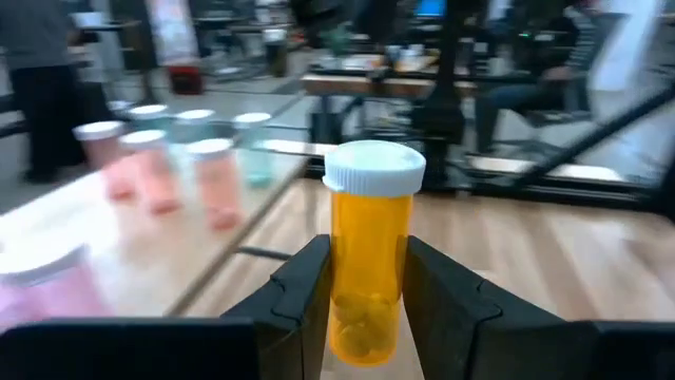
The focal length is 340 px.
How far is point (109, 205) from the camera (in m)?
0.27
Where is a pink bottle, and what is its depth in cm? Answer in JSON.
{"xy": [212, 153], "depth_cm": 22.5}
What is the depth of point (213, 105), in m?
4.24
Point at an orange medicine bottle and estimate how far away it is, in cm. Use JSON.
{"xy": [373, 168], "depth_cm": 8.1}
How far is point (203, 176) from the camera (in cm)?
23.3
